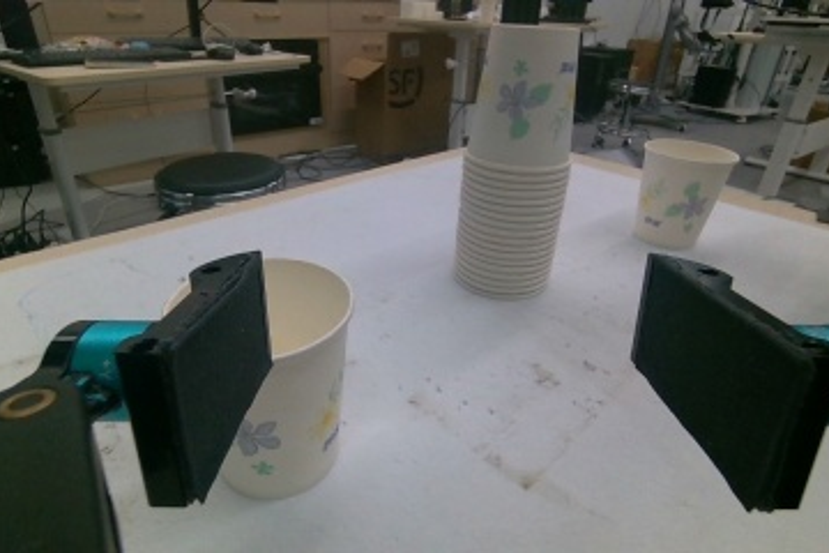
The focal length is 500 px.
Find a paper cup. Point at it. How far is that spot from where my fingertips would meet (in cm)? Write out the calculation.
Where the fingertips would meet: at (450, 309), depth ~ 11.4 cm
Paper cup: at (521, 132), depth ~ 30.2 cm
Forward = object depth - fingertip depth = 30.2 - 11.4 = 18.8 cm
Right of the fingertips ~ 5.9 cm
Down from the fingertips ~ -9.4 cm
Total distance = sqrt(forward**2 + right**2 + down**2) = sqrt(18.8**2 + 5.9**2 + (-9.4)**2) = 21.8 cm
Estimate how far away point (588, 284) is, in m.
0.38
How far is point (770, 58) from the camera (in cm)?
355.0
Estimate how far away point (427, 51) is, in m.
2.50
